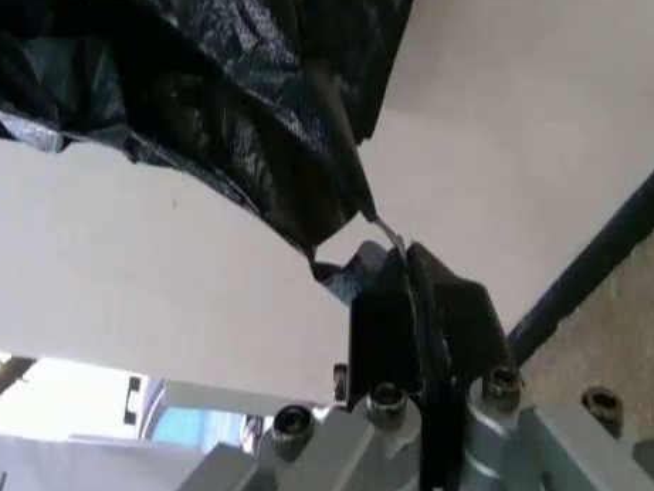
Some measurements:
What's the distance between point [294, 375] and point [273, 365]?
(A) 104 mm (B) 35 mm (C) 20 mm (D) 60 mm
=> (B) 35 mm
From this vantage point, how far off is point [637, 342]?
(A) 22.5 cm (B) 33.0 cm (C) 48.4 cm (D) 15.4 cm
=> (C) 48.4 cm
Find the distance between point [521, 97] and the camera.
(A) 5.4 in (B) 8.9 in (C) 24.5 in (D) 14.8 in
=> (D) 14.8 in
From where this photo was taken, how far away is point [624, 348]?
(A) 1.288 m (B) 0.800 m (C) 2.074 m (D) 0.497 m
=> (D) 0.497 m
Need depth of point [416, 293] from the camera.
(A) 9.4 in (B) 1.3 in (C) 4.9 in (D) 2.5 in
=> (C) 4.9 in
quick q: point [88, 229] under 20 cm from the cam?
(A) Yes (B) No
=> (B) No
